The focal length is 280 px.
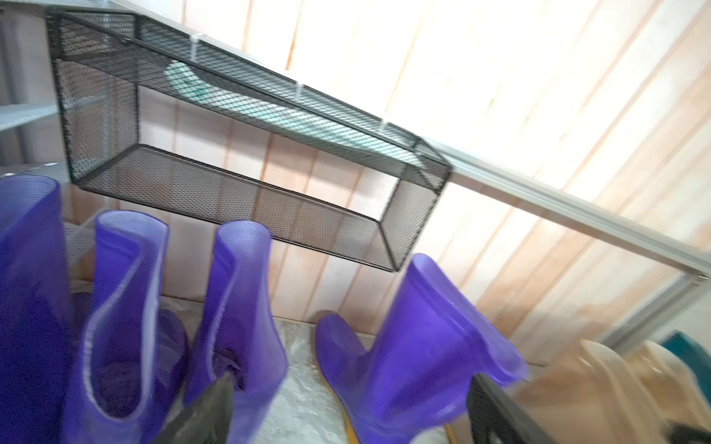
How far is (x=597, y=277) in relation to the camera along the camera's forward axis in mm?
602

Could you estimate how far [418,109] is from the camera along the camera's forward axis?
394mm

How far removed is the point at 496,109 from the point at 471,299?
36.0 cm

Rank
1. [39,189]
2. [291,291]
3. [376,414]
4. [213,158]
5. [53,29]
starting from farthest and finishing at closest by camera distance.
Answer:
[291,291]
[213,158]
[376,414]
[39,189]
[53,29]

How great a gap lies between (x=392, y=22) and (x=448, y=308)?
314mm

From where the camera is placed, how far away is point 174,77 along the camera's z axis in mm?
202

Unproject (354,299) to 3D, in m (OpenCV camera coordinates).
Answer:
(-0.002, 0.141, 0.545)

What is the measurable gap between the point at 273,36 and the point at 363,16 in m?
0.106

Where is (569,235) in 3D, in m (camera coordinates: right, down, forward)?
(0.404, 0.024, 0.538)

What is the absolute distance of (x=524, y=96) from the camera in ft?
1.330

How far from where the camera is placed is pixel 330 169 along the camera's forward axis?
16.42 inches

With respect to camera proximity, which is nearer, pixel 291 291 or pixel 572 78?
pixel 572 78

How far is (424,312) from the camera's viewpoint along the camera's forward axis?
1.003ft

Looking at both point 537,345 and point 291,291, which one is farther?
point 537,345

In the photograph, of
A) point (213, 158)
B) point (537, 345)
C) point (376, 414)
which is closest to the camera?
point (376, 414)

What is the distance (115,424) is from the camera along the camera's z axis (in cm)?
12.4

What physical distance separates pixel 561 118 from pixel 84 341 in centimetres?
56.7

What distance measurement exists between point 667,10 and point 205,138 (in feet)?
1.994

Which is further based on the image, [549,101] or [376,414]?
[549,101]

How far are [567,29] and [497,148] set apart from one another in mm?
153

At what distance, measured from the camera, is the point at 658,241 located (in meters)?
0.503

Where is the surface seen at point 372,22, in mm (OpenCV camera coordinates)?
(19, -218, 333)

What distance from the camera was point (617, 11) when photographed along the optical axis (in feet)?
1.198
